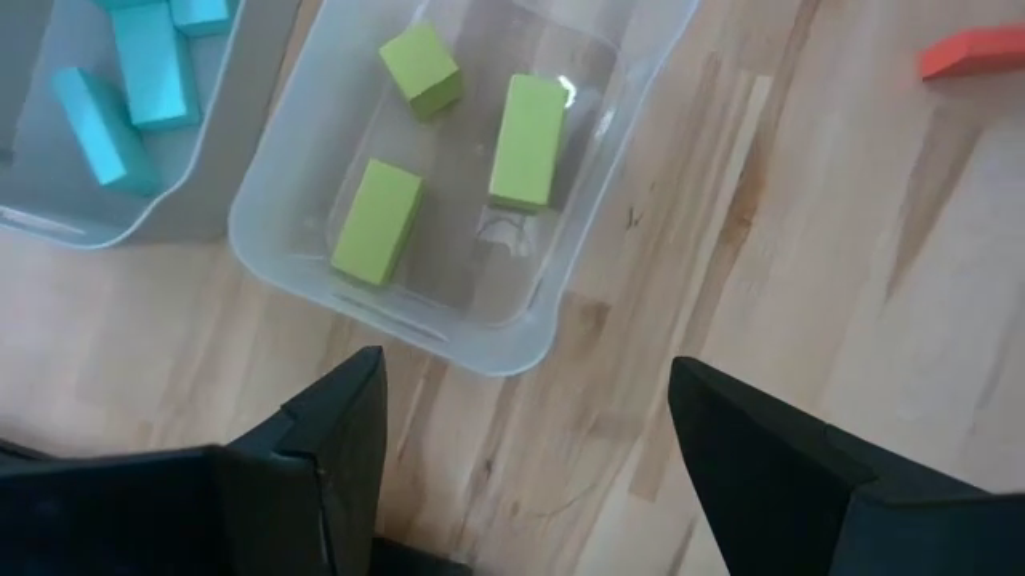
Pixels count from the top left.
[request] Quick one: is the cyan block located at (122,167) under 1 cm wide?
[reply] No
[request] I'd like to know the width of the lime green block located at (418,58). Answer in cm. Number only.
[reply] 2.9
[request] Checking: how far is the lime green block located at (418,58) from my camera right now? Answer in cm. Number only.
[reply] 25.5
